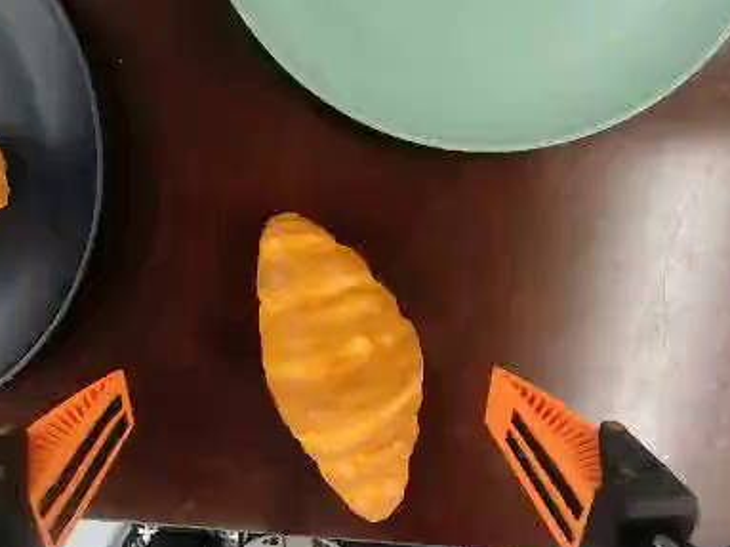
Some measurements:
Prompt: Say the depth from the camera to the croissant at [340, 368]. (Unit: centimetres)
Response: 17.9

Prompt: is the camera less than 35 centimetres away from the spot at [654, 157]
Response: Yep.

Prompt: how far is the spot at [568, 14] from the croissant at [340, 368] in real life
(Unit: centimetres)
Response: 18.9

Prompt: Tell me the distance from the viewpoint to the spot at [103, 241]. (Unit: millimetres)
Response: 206

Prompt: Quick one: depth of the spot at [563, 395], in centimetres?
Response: 24.3

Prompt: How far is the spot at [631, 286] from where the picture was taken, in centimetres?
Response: 24.3

